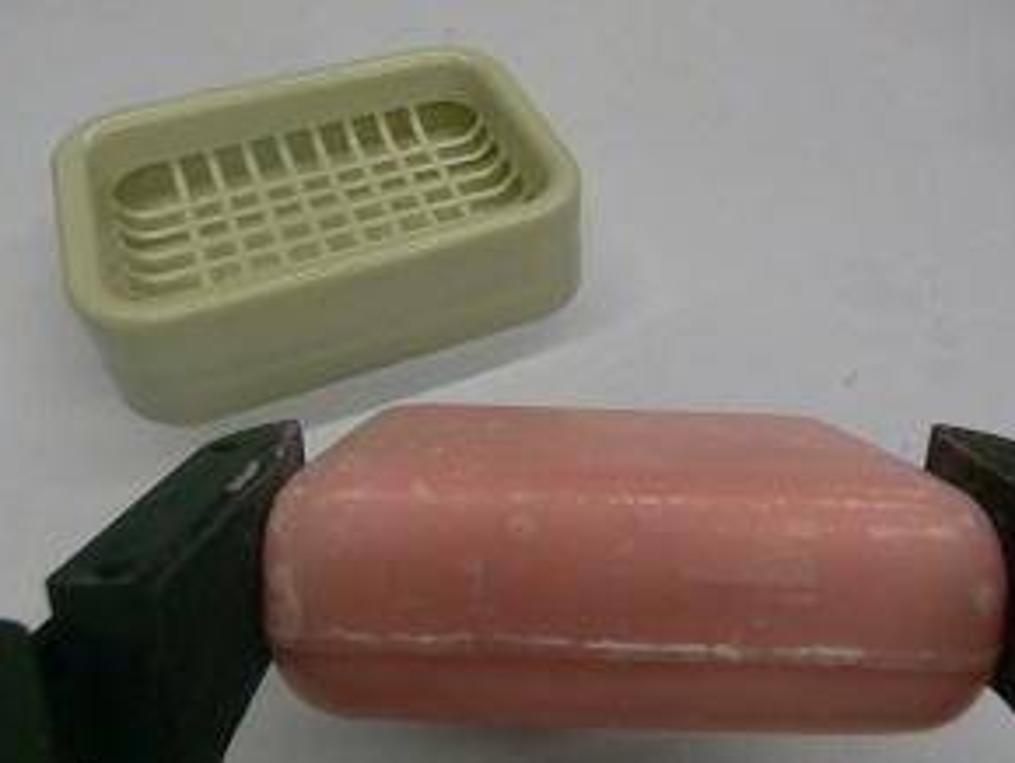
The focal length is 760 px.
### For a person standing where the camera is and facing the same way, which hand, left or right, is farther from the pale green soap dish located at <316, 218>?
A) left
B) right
B

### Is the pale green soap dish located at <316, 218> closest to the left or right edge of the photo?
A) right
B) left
B

